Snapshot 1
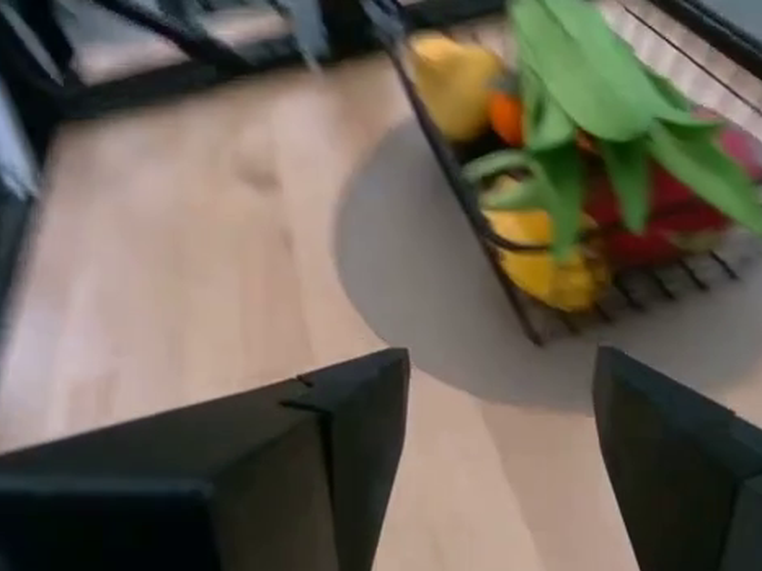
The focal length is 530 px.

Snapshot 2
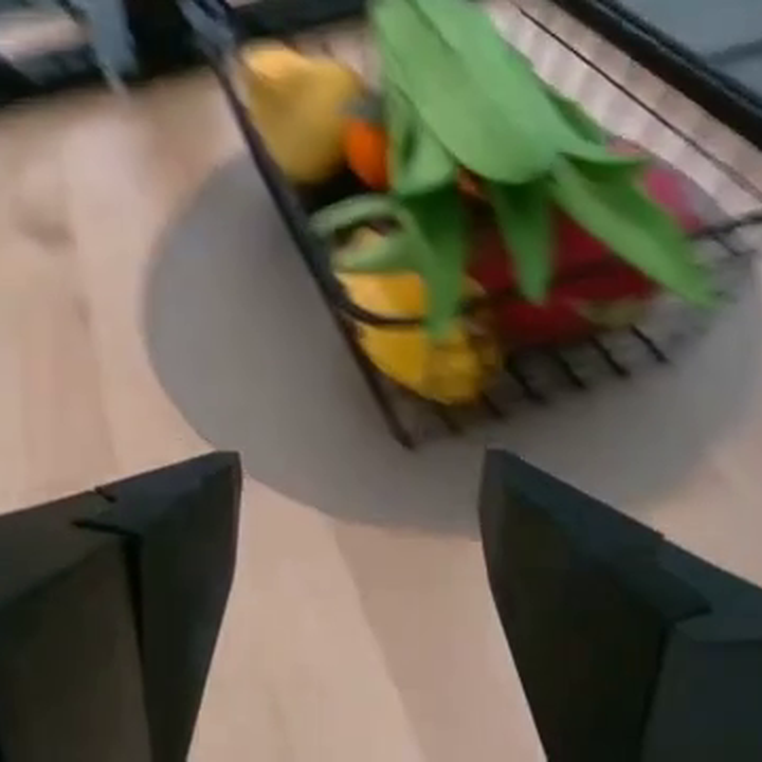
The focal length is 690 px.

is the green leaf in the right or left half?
Right.
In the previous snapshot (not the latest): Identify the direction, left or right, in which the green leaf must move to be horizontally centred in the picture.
Left.
